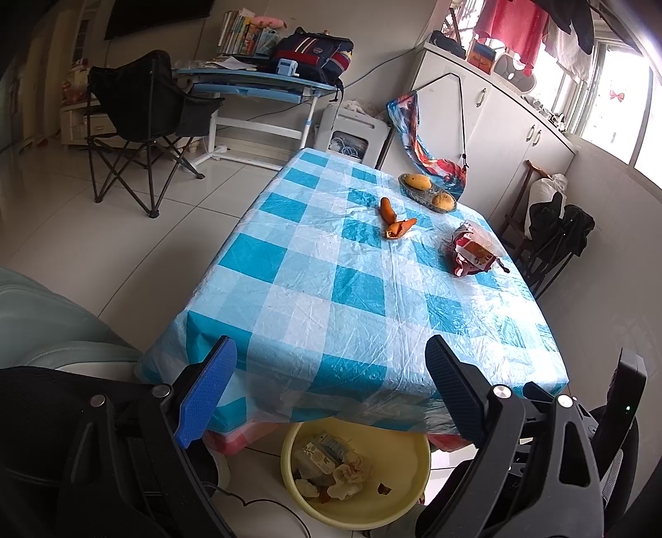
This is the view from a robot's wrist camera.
Input: What depth would a depth sensor at the camera report for the point at x=471, y=106?
a) 0.981 m
b) 0.567 m
Output: a) 0.981 m
Input: Which one is closer up, the point at x=276, y=462 or the point at x=289, y=480?
a) the point at x=276, y=462
b) the point at x=289, y=480
Output: b) the point at x=289, y=480
Input: Based on this photo, what's the distance between the point at x=113, y=236 and the point at x=208, y=74?
a) 0.505 m
b) 0.861 m
Output: b) 0.861 m
Input: Tell me how far into the scene the point at x=208, y=74 sits, measured from the camera.
a) 0.590 m
b) 0.856 m
Output: b) 0.856 m
Input: What's the distance between the point at x=243, y=99 and the point at x=176, y=393?
a) 1.101 m
b) 1.686 m
Output: b) 1.686 m
Input: The point at x=243, y=99 closer than 0.5 m to the lens?
a) Yes
b) No
Output: b) No
Input: whats closer to the camera the point at x=113, y=236 or the point at x=176, y=393
a) the point at x=176, y=393
b) the point at x=113, y=236
Output: a) the point at x=176, y=393
Input: dist the point at x=276, y=462 to the point at x=289, y=480?
a) 0.472 m
b) 0.247 m
c) 1.719 m
d) 0.901 m
Output: b) 0.247 m
